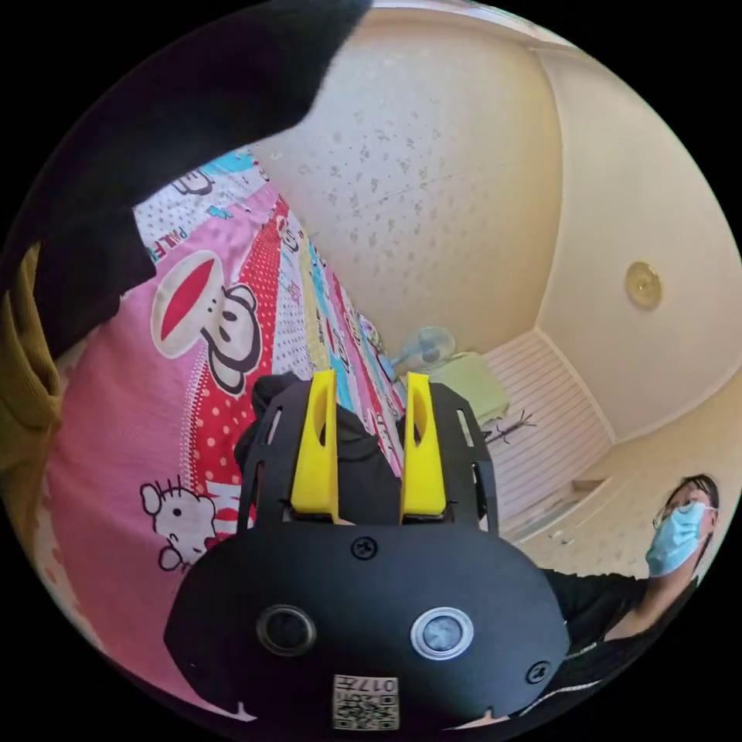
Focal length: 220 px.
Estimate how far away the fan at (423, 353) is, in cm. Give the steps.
True span ≈ 29.7 cm
Endpoints: (414, 334), (430, 366)
Apparent span = √((430 - 414)² + (366 - 334)²) = 36 px
Depth = focal length · true span / apparent span = 220 · 29.7 / 36 = 181.5 cm
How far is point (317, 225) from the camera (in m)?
1.129
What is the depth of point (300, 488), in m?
0.065
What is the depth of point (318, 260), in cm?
112.7
